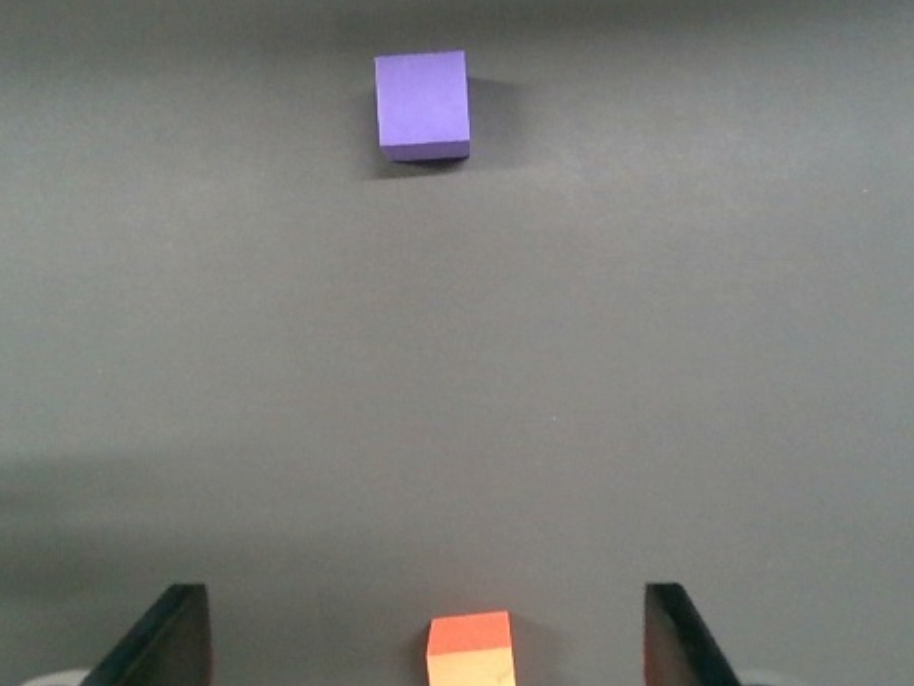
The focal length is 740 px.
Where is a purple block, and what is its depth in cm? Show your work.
Position in the image: (420, 87)
Edges: (419, 53), (426, 159)
Size in pixels = √((426 − 419)² + (159 − 53)²) = 106 px
Physical size ≈ 7.0 cm
Depth = focal length × physical size / size in pixels = 740 × 7.0 / 106 = 48.9 cm
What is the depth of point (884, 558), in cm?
57.4
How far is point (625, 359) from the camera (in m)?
0.568
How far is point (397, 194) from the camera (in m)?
0.563
